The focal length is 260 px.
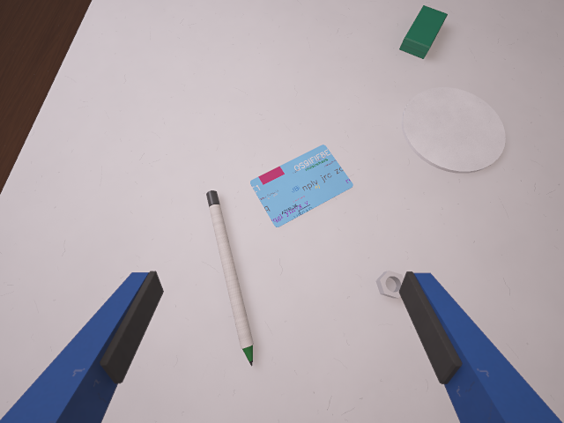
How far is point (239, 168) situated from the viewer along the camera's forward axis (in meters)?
0.260

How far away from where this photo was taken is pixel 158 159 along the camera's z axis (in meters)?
0.263

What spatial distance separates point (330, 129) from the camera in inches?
10.84

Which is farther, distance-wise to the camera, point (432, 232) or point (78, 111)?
point (78, 111)

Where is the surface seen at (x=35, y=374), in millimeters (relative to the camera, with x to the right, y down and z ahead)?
(-188, 125, 202)

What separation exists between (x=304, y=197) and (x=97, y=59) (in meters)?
0.292

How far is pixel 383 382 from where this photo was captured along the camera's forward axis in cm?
20.1

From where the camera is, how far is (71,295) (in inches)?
8.69

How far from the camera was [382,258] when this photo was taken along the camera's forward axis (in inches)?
9.11

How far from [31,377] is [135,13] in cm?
39.6

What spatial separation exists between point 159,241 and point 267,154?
130mm

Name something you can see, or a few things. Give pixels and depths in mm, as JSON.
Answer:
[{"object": "nut", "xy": [382, 284], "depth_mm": 214}, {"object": "card", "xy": [300, 185], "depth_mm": 254}, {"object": "block", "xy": [423, 32], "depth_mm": 300}, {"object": "pen", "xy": [231, 276], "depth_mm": 216}]

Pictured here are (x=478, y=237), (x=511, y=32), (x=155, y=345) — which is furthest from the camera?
(x=511, y=32)

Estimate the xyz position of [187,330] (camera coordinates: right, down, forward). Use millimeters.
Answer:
(-76, 96, 212)

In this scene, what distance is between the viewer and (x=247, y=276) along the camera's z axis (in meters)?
0.226

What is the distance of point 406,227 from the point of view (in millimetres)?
241

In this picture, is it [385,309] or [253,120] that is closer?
[385,309]

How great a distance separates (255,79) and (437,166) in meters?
0.214
